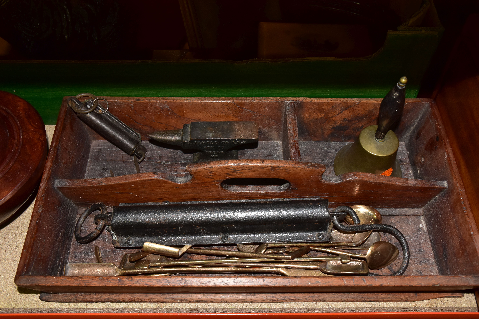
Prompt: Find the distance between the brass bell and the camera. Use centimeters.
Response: 42.2

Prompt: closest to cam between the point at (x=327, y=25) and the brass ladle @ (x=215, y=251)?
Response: brass ladle @ (x=215, y=251)

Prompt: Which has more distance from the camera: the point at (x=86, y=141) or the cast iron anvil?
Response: point at (x=86, y=141)

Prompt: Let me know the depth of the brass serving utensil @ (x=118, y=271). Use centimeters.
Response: 41.3

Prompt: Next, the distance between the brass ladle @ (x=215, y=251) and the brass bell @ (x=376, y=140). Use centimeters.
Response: 17.3

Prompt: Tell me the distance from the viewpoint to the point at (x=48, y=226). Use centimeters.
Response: 41.1

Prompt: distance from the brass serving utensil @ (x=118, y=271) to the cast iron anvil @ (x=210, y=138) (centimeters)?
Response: 14.1

